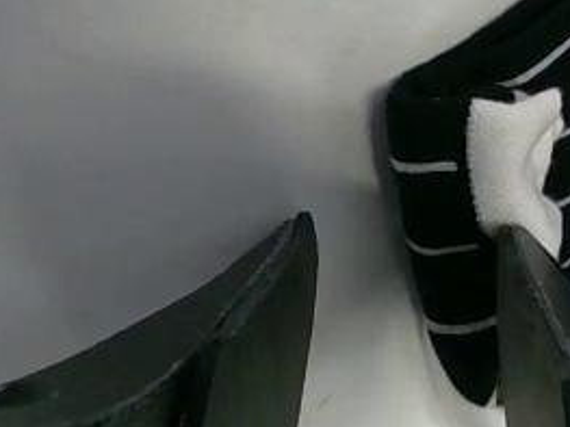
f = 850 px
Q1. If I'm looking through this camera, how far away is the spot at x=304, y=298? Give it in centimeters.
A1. 13.9 centimeters

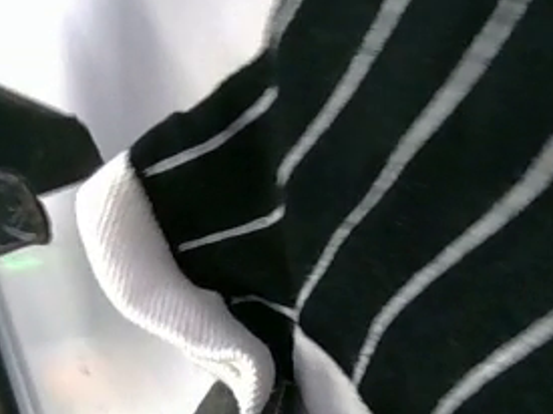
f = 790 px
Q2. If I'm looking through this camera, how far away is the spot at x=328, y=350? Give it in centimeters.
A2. 12.9 centimeters

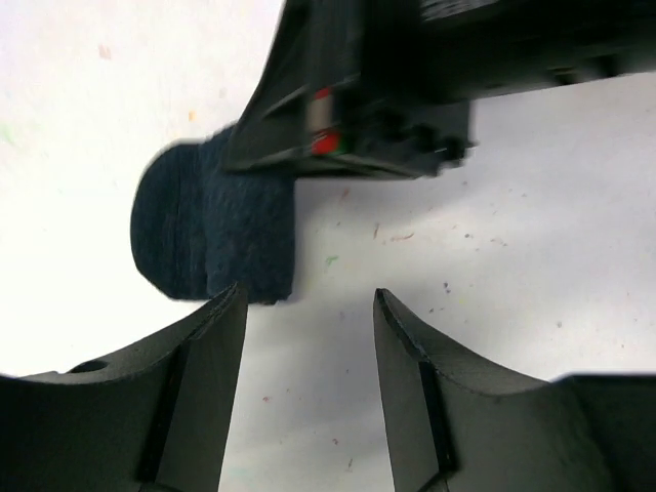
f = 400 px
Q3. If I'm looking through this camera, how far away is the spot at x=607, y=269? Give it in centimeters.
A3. 24.8 centimeters

